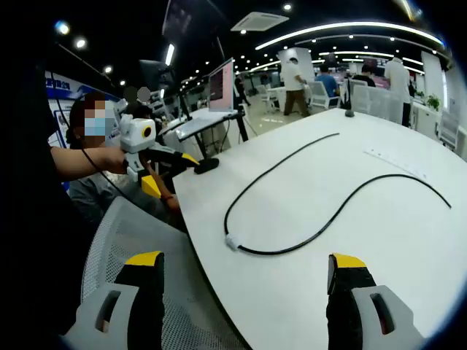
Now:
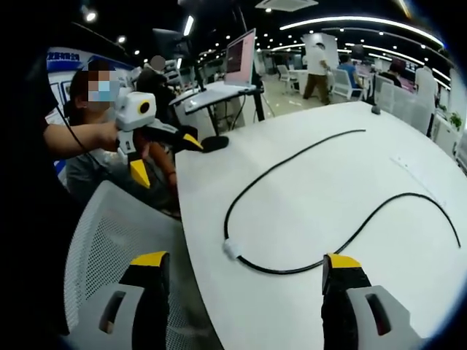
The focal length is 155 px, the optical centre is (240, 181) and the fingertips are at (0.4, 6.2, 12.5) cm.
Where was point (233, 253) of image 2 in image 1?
[234, 244]
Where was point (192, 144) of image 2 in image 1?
[190, 162]
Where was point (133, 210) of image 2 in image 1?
[146, 222]
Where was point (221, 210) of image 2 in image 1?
[220, 216]
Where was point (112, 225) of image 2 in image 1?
[127, 237]
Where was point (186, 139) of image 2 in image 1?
[185, 158]
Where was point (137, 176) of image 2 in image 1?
[149, 188]
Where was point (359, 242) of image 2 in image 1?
[339, 221]
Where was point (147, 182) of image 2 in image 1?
[159, 194]
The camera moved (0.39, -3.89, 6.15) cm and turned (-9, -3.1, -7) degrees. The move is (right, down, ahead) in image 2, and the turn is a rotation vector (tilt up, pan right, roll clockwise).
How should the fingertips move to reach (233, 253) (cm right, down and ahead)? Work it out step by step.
Same point in image 1: (234, 244)
Lens distortion: small
With the camera's turn undone = (234, 244) rotated by (9, 3.1, 7) degrees = (237, 216)
Shift in y = 216 - 253 = -37 px
Pixels from centre = 216 - 181 = 35 px
Depth = (focal length * move down - pixels from centre * move ahead) / shift = (155 * (-3.89) - 35 * 6.15) / (-37) = (-602.95 - 215.25) / (-37) = -818.2 / (-37) = 22.1 cm
Right of the camera ~ -1.0 cm
Down from the camera ~ 11.2 cm
From the fingertips = (right, down, depth) - fingertips = (-1.0, 11.2, 22.1) - (0.4, 6.2, 12.5) = (-1.4, 5.0, 9.6) cm
Between the fingers? no
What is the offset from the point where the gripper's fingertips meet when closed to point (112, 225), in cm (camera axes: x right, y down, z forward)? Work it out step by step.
Same point in image 1: (127, 237)
Lens distortion: too large to triangulate
Depth by eye ~ 18.3 cm
Right of the camera ~ -21.2 cm
Down from the camera ~ 7.4 cm
From the fingertips = (right, down, depth) - fingertips = (-21.2, 7.4, 18.3) - (0.4, 6.2, 12.5) = (-21.6, 1.2, 5.8) cm
Between the fingers? no
